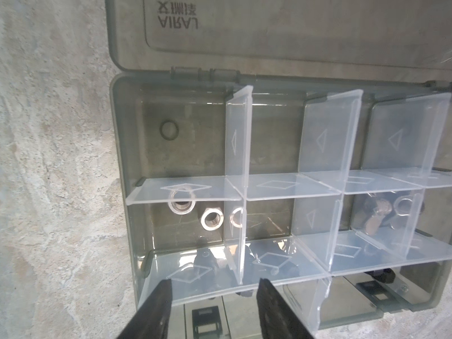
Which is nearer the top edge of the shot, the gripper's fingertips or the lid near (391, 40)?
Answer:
the lid near (391, 40)
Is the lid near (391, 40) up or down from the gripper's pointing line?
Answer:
up
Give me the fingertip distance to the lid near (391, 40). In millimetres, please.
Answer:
247 millimetres
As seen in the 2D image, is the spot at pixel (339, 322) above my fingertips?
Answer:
no
